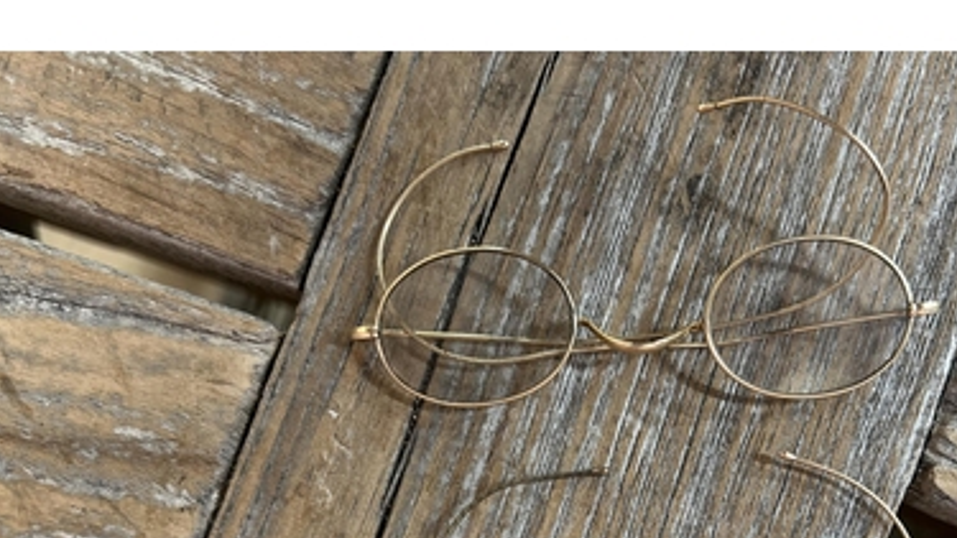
Straight-line distance, the metal rim of lens seen at [810, 299] to the spot at pixel [284, 223]: 4 in.
The camera sees the spot at pixel [98, 121] at a depth of 15 in.
The pair of antique spectacles seen at [741, 317] lies at roughly 15 in from the camera.
The segment joining the spot at pixel [98, 121] and the round lens seen at [807, 317] has a length of 6 in.
Measured from the camera, the metal rim of lens seen at [810, 299] is 15 in away.
In this image, the depth of the round lens seen at [807, 317] is roughly 15 in.
Relative to the camera, the spot at pixel [437, 470] sits at a depth of 15 in.
